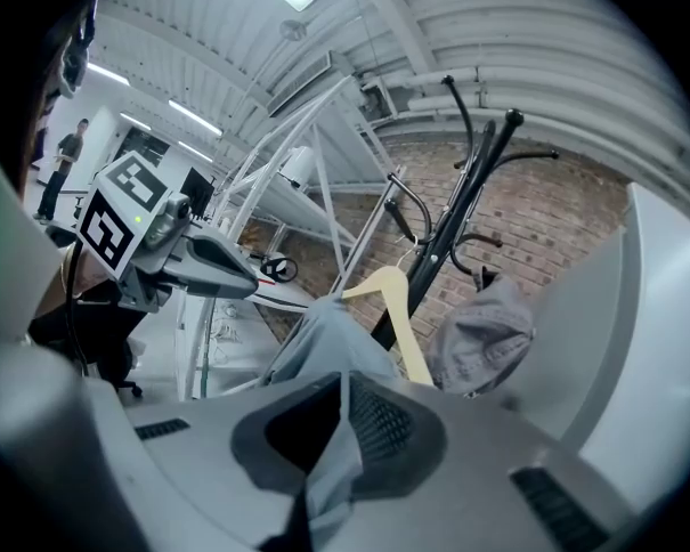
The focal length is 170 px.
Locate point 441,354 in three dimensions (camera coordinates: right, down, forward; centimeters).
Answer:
(12.7, 10.2, 19.6)

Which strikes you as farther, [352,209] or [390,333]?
[352,209]

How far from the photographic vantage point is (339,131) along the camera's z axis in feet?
2.322

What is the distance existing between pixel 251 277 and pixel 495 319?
0.295 m

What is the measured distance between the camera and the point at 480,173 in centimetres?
26.1

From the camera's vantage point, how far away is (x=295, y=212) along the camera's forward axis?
94.3 centimetres

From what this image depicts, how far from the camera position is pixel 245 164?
1129 millimetres

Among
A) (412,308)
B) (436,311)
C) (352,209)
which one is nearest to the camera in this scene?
(412,308)

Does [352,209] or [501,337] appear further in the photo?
[352,209]

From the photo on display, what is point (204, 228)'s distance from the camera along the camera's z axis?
0.173 metres

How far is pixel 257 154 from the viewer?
1.122 metres

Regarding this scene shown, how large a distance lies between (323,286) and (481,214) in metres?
0.998

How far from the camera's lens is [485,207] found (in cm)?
67.8

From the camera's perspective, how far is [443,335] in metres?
0.203

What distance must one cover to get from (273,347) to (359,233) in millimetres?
939

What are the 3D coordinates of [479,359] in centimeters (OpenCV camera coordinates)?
(17.3, 10.6, 17.3)

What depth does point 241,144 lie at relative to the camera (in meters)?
2.725

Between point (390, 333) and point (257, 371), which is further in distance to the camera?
point (257, 371)

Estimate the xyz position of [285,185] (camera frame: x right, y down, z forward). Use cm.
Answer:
(-22.0, -33.9, 58.8)

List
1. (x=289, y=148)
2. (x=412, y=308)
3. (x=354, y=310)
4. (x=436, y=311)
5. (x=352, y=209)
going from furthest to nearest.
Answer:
(x=352, y=209)
(x=354, y=310)
(x=436, y=311)
(x=289, y=148)
(x=412, y=308)

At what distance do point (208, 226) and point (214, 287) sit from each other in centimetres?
8.6

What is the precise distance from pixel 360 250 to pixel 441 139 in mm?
995

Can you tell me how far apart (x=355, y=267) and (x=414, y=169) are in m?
0.755
